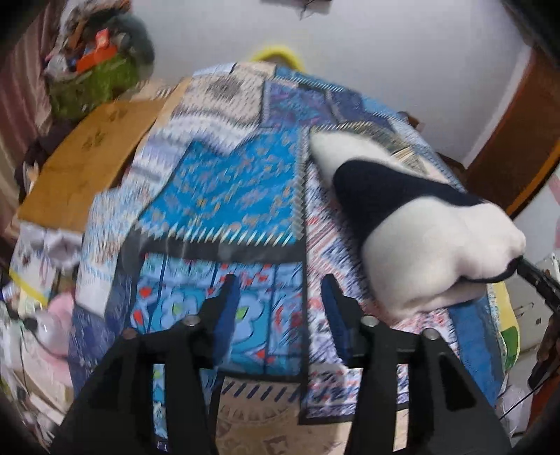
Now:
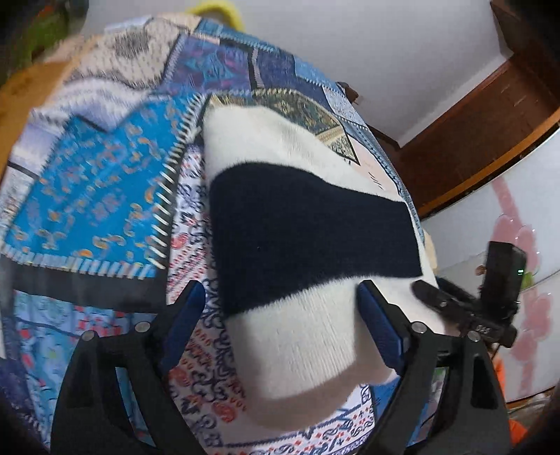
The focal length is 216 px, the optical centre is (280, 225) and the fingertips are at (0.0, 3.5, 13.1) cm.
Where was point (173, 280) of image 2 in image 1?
[310, 243]
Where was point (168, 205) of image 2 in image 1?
[302, 198]
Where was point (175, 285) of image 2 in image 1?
[313, 246]
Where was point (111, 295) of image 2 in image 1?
[257, 255]
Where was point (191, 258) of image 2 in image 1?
[322, 229]
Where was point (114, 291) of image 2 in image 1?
[262, 251]
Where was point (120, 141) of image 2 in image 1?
[253, 157]
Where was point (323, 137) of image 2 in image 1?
[398, 155]
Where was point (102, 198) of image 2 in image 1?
[246, 192]
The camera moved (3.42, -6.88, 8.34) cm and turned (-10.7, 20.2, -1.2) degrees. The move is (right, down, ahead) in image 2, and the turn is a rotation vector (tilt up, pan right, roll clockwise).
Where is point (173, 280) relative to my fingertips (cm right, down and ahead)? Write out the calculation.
In image 1: (310, 243)
Lens distortion: too large to triangulate
Estimated depth ≈ 15.3 cm
Right of the camera ≈ -8.6 cm
Down from the camera ≈ 4.3 cm
From the fingertips = (right, down, depth) − fingertips = (-8.6, 4.3, 15.3) − (0.0, 3.5, 13.1) = (-8.6, 0.8, 2.2) cm
Is that point where the fingertips would close? no
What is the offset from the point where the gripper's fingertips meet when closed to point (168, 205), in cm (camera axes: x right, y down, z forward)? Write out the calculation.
In image 1: (302, 198)
Lens distortion: too large to triangulate
Estimated depth ≈ 17.6 cm
Right of the camera ≈ -10.1 cm
Down from the camera ≈ -1.9 cm
From the fingertips = (right, down, depth) − fingertips = (-10.1, -1.9, 17.6) − (0.0, 3.5, 13.1) = (-10.1, -5.4, 4.5) cm
Is that point where the fingertips would close? no
